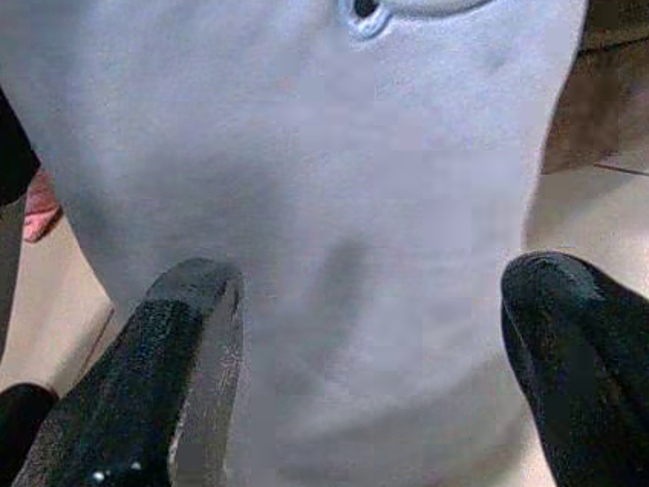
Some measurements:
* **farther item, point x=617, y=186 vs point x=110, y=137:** Point x=617, y=186
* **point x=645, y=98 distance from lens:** 42.9 cm
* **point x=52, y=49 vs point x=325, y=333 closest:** Point x=52, y=49
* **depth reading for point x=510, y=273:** 10.1 cm
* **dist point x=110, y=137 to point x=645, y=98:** 37.8 cm
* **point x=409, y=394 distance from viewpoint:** 30.4 cm
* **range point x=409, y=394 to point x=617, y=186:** 36.6 cm
